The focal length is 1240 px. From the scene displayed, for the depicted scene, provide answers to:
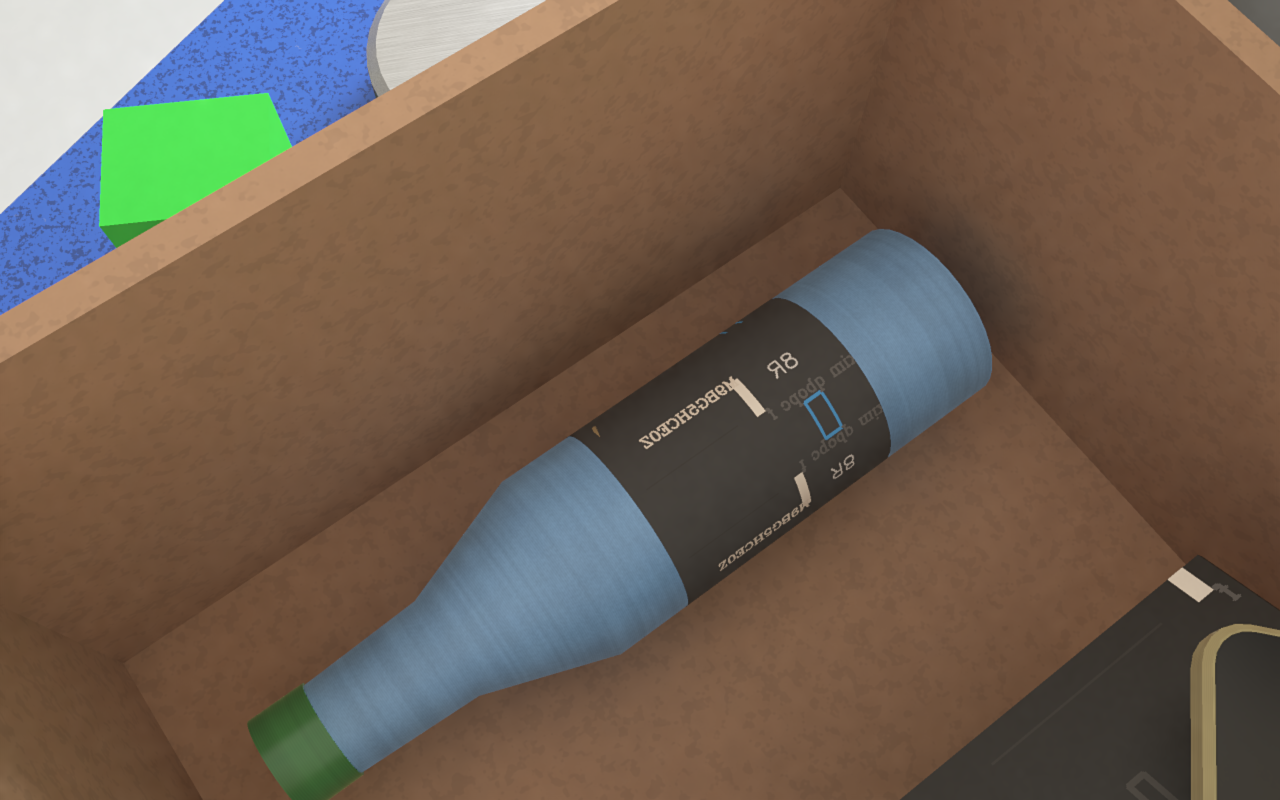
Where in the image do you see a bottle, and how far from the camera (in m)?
[651, 504], 0.334 m

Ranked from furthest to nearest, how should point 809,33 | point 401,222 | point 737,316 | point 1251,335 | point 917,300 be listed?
point 737,316, point 917,300, point 809,33, point 1251,335, point 401,222

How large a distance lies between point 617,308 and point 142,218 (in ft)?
0.469

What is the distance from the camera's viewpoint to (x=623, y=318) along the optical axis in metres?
0.409

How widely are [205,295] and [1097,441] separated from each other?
274 mm

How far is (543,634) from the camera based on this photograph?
332 millimetres

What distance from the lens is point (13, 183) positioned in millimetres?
1433

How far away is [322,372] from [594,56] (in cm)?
10.4

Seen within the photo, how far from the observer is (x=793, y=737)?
1.212 ft

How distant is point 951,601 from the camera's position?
0.385m

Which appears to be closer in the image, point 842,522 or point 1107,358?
point 1107,358

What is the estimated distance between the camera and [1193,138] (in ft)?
0.929

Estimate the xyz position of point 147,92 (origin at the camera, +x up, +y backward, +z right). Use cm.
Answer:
(11.3, -45.6, -18.1)

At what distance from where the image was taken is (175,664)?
0.375 meters

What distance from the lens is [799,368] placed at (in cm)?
34.8

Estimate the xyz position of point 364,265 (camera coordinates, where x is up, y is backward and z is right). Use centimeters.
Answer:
(3.1, -28.3, -6.3)

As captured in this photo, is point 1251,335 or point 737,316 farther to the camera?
point 737,316

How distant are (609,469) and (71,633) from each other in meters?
0.153
